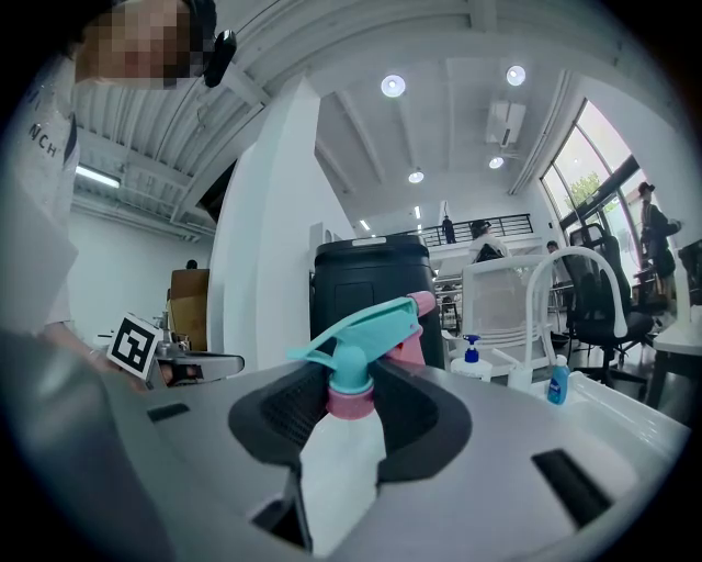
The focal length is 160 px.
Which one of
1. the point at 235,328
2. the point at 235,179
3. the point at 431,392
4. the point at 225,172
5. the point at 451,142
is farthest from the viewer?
the point at 451,142

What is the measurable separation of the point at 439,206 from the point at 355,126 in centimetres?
381.0

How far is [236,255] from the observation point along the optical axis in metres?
0.490

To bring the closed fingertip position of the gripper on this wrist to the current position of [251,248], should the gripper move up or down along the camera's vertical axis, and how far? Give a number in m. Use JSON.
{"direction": "up", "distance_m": 0.149}

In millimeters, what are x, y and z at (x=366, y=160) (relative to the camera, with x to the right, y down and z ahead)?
(554, -4041, 4905)

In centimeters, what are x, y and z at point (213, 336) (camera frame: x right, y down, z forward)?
(-100.9, 41.6, 98.0)

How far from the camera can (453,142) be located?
3.529 meters

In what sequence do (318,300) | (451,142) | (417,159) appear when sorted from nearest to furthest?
(318,300)
(451,142)
(417,159)

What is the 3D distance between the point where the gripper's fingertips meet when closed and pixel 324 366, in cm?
1.4

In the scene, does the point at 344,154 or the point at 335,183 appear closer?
the point at 344,154

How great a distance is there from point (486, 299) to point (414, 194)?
597.3 centimetres

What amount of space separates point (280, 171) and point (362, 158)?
565.9 centimetres

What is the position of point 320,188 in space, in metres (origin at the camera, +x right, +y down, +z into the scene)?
(-0.547, -1.690, 2.803)

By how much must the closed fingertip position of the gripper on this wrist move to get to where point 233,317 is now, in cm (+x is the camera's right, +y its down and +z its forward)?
(-36.7, 6.8, 35.0)

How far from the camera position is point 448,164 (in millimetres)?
4461

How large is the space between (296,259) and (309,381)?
0.558 m

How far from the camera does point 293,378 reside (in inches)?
2.99

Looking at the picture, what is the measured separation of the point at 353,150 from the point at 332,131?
0.940m

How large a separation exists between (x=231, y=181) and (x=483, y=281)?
1.978 metres

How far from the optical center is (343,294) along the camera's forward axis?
649 mm

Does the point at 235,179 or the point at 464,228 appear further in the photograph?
the point at 464,228

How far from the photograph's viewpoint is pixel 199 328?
1028 millimetres

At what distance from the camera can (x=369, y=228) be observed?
21.399 ft

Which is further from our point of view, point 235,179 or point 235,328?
point 235,179

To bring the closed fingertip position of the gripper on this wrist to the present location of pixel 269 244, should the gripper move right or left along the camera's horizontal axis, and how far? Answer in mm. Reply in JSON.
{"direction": "left", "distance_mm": 247}

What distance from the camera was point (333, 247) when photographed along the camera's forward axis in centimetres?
63.1

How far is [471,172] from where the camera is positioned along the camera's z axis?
439.6cm
